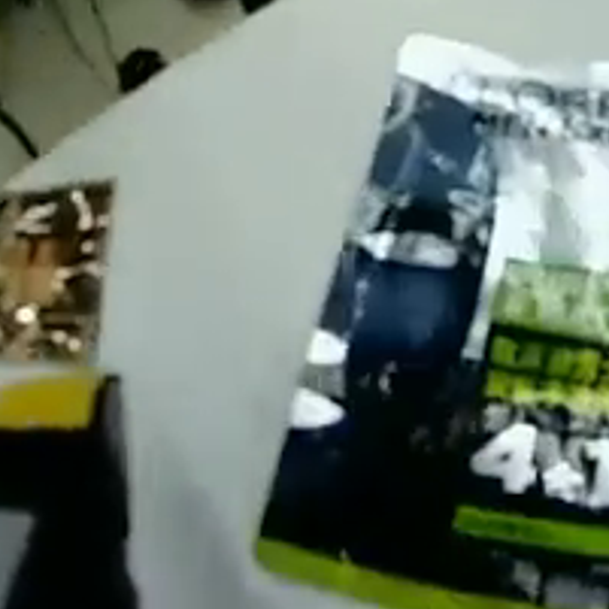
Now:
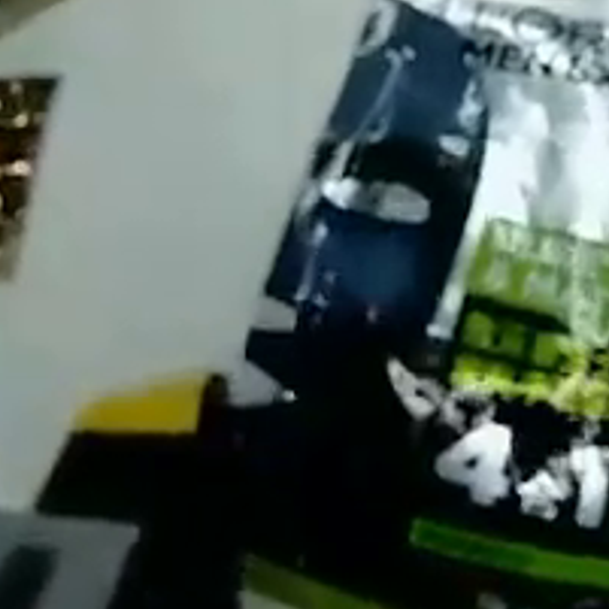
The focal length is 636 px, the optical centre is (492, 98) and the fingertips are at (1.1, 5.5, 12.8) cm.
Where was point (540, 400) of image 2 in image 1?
[558, 403]
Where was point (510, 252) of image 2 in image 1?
[524, 286]
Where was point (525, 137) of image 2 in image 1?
[529, 191]
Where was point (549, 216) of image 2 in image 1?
[555, 254]
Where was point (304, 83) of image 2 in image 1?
[340, 155]
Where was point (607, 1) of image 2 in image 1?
[590, 69]
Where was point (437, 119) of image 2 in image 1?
[454, 180]
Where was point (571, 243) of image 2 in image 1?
[574, 274]
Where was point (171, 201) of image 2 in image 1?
[230, 274]
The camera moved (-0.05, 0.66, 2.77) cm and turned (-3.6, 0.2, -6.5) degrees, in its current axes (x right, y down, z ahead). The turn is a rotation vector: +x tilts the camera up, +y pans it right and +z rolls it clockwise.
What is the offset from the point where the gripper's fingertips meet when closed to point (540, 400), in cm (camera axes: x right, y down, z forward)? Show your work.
In image 1: (558, 403)
Lens distortion: too large to triangulate
Estimated depth ≈ 11.9 cm
Right of the camera ≈ 1.0 cm
Down from the camera ≈ 6.2 cm
Offset = (right, down, depth) - fingertips = (1.0, 6.2, 11.9) - (1.1, 5.5, 12.8) = (-0.1, 0.7, -0.9) cm
Between the fingers? yes
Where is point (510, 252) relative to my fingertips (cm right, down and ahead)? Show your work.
In image 1: (524, 286)
Lens distortion: small
Corrected for the turn = (524, 286) rotated by (3.6, -0.2, 6.5) degrees = (502, 246)
Parallax in x = 502 - 510 = -8 px, too small to triangulate
Estimated depth ≈ 13.4 cm
Right of the camera = (x - centre x) · depth / focal length = (510 - 492) · 13.4 / 636 = 0.4 cm
Down from the camera = (y - centre y) · depth / focal length = (252 - 98) · 13.4 / 636 = 3.2 cm
Offset = (right, down, depth) - fingertips = (0.4, 3.2, 13.4) - (1.1, 5.5, 12.8) = (-0.7, -2.3, 0.6) cm
Between the fingers? no
